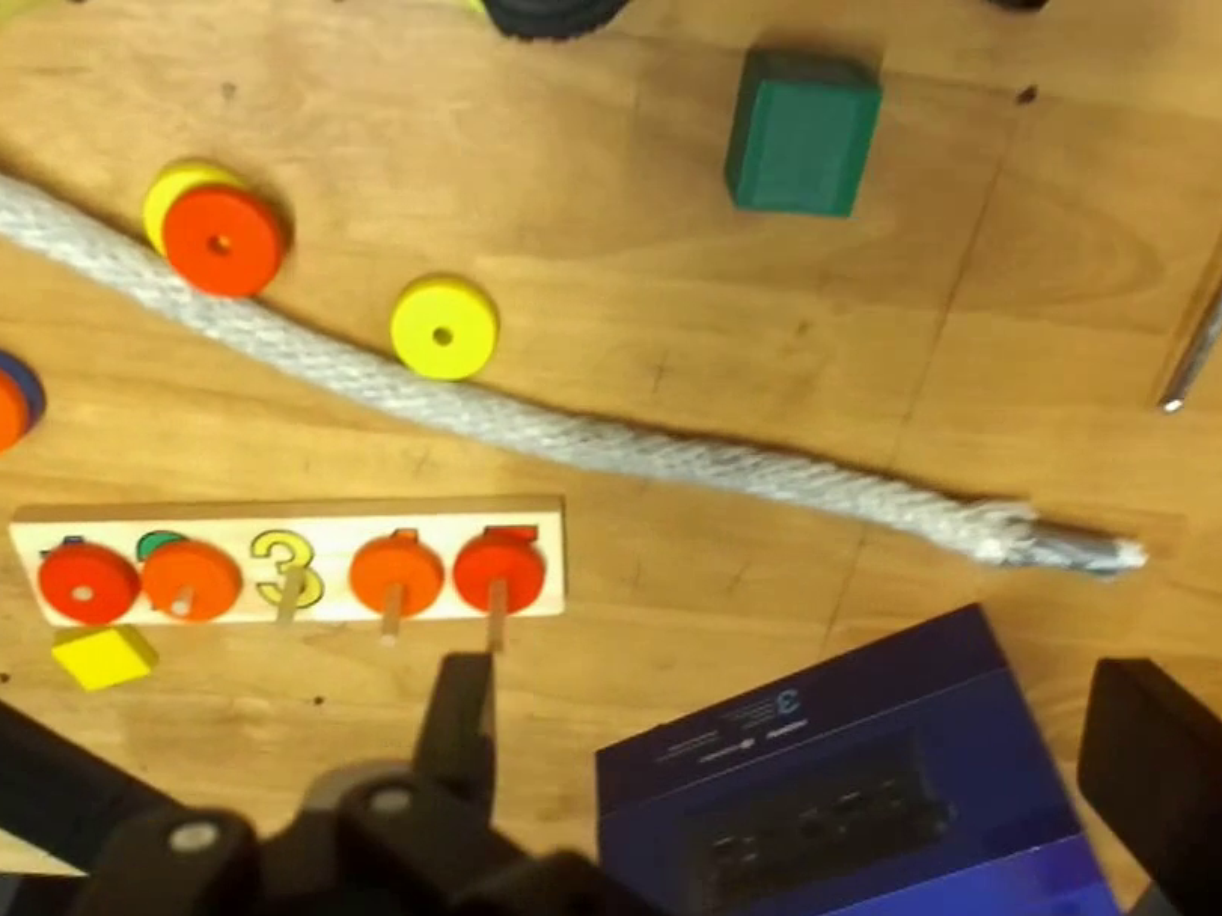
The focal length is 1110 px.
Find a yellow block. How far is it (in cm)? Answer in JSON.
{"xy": [104, 659], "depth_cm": 47.6}
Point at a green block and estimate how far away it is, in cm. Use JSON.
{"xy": [803, 136], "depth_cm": 33.0}
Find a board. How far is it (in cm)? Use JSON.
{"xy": [326, 528], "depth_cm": 43.4}
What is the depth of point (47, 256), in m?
0.374
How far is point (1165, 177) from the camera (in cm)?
36.4
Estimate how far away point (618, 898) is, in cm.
9.2
